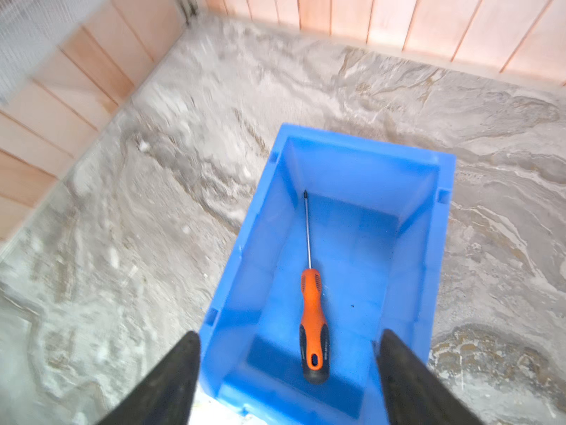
Question: Does the surface at x=225, y=91 appear closer to the camera than the surface at x=460, y=119 in this picture?
Answer: No.

Question: is the surface at x=335, y=374 closer than 0.4 metres to the camera
Answer: Yes.

Question: need distance the surface at x=225, y=91 to the surface at x=534, y=256
I need it in m. Reply in plain English.
Answer: Straight-line distance, the surface at x=225, y=91 to the surface at x=534, y=256: 0.470 metres.

